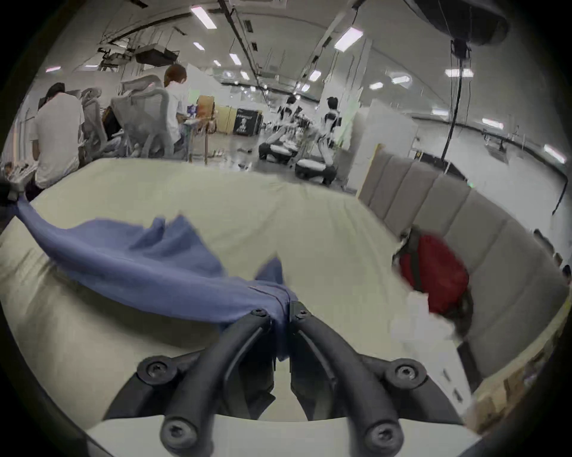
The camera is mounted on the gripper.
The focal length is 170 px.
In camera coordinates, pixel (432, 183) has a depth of 0.5 m.
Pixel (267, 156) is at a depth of 3.3 m.
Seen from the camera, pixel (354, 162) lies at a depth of 2.6 m.
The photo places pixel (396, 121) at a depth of 2.1 m.
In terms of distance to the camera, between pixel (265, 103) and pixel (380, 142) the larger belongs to pixel (265, 103).
